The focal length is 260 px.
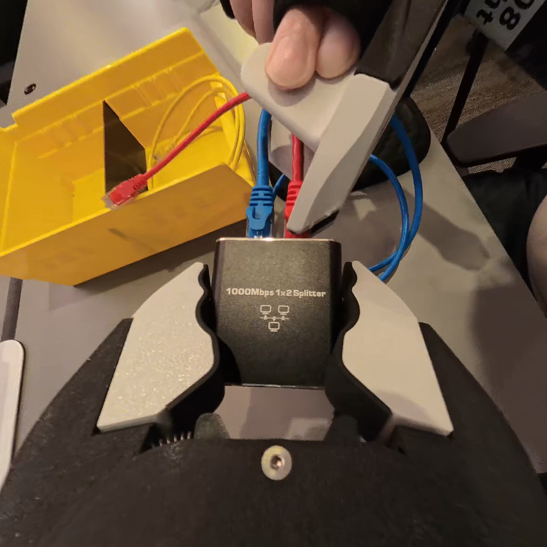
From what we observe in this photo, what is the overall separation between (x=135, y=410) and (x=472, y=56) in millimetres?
956

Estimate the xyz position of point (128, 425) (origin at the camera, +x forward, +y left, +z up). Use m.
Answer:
(0.059, 0.033, -0.035)

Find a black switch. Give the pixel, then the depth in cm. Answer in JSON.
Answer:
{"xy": [275, 309], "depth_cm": 9.9}

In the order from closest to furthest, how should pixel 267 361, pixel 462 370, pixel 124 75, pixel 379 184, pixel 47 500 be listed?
pixel 47 500, pixel 462 370, pixel 267 361, pixel 379 184, pixel 124 75

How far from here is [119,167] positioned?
0.330 metres

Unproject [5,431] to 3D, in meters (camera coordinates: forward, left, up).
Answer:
(0.302, 0.305, -0.181)

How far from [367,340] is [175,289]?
2.91 inches

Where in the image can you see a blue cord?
[260, 205]

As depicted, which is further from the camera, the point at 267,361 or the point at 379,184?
the point at 379,184

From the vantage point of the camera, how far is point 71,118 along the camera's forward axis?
13.92 inches

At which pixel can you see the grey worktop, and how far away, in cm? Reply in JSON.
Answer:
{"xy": [457, 306], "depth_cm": 23.2}

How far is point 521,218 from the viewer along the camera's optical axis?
1.213 feet

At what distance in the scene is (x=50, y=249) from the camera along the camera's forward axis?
27.0 centimetres

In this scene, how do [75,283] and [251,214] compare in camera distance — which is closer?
[251,214]

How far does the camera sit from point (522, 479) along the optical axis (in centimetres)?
4.9

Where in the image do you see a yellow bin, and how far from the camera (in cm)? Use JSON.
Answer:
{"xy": [71, 232], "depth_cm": 25.4}

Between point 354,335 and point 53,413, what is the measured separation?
81mm

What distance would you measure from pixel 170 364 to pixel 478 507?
73 millimetres

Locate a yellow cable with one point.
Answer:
[239, 127]

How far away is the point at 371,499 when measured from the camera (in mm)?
43

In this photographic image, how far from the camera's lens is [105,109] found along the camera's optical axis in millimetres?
340

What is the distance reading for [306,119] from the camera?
98mm
